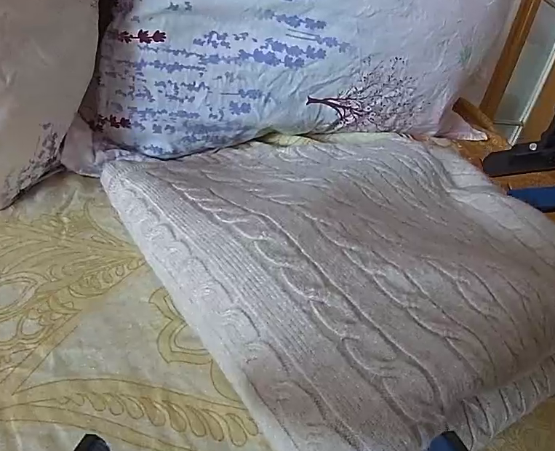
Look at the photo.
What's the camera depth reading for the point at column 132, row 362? The range from the camera to the point at column 132, row 362 is 7.4 inches.
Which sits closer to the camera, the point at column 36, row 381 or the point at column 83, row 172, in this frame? Of the point at column 36, row 381 and the point at column 83, row 172, the one in front from the camera's view is the point at column 36, row 381.
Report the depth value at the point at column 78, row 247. From the viewpoint of this photo, the point at column 78, row 247 is 9.5 inches away.
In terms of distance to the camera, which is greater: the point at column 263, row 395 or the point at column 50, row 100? Checking the point at column 263, row 395 against the point at column 50, row 100, the farther from the camera turns out to be the point at column 50, row 100.
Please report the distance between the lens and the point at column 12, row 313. The depth of the point at column 12, row 313 is 7.6 inches.
